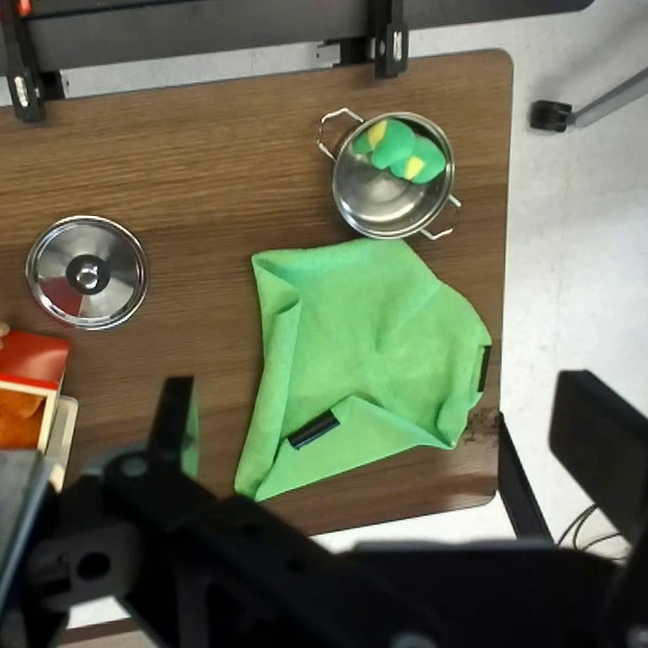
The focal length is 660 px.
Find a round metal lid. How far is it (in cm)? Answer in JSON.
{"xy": [88, 275], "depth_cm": 52.0}
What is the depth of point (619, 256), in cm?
130.4
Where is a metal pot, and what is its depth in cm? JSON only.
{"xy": [388, 205], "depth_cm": 51.7}
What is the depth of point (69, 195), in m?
0.51
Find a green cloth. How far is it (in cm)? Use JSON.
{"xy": [376, 338], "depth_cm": 56.6}
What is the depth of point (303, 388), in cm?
56.9
